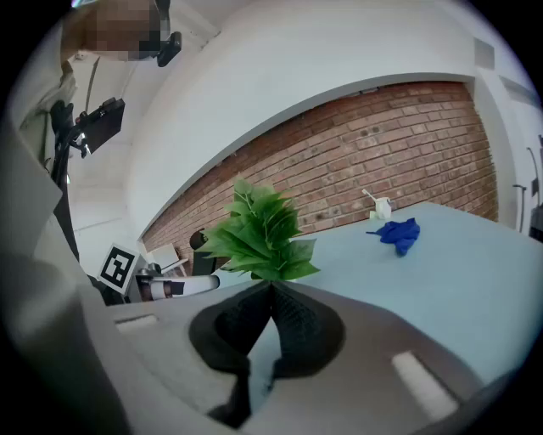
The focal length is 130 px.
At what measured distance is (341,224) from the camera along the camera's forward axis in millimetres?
663

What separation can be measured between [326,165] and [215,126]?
730 millimetres

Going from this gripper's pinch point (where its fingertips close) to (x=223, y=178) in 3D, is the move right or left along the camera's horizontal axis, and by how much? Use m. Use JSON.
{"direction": "left", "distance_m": 0.358}

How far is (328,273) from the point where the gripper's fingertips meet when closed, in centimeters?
32.1

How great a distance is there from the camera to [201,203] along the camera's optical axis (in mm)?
1090

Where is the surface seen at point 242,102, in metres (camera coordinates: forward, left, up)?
(0.593, 0.171, 0.670)

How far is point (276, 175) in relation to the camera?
29.83 inches

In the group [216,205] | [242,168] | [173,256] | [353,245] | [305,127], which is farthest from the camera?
[173,256]

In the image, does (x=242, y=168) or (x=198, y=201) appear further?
(x=198, y=201)

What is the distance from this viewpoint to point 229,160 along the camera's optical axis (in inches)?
34.12

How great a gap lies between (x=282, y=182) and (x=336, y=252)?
1.616 feet

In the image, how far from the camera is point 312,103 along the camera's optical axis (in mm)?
513

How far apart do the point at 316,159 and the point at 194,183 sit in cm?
104.9

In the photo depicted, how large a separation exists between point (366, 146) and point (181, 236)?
1.902 meters

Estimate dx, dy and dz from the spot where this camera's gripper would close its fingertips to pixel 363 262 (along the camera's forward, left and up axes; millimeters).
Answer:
(214, -278, -80)

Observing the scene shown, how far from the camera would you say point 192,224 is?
4.014ft

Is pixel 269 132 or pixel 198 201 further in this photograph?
pixel 198 201

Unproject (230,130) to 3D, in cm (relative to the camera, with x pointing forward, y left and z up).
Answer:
(66.2, 24.5, 51.7)

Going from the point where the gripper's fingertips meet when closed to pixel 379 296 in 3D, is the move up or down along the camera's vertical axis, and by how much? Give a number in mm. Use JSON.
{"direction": "down", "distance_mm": 113}

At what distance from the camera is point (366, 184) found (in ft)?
1.868

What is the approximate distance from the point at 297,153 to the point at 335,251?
551 millimetres

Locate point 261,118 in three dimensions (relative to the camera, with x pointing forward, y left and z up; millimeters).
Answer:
(577, 51, 518)

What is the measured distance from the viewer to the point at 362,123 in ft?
1.642

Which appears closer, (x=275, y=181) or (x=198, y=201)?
(x=275, y=181)

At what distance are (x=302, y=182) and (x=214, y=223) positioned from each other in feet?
2.667

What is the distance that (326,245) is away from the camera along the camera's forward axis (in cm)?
52.2

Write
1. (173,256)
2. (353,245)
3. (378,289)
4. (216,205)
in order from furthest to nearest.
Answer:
1. (173,256)
2. (216,205)
3. (353,245)
4. (378,289)
